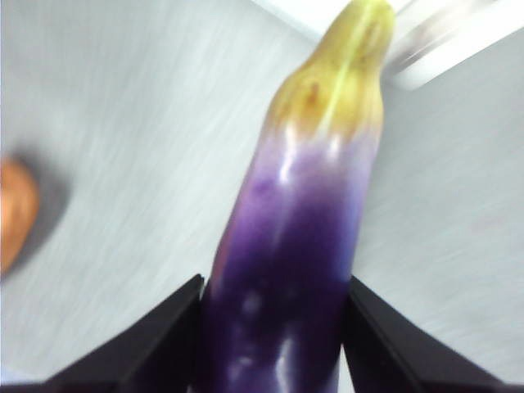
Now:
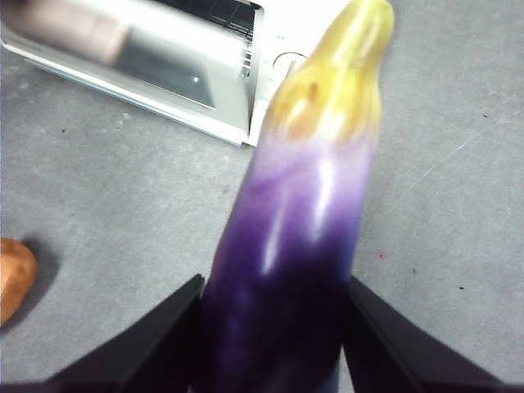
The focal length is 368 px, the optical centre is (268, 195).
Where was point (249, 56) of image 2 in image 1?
out of view
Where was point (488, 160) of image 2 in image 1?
out of view
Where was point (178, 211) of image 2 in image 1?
[233, 135]
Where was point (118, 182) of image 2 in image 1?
[147, 77]
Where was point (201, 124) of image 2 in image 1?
out of view
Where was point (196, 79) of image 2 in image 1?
out of view
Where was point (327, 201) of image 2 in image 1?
moved
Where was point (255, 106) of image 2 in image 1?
out of view
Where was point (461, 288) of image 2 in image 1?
out of view
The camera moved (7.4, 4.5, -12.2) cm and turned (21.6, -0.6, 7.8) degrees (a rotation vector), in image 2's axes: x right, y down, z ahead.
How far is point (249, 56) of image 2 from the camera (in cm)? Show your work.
Match in image 1: out of view, so can't triangulate
Estimated depth ≈ 29.2 cm
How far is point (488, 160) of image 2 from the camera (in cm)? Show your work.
Match in image 1: out of view, so can't triangulate
Estimated depth ≈ 46.7 cm
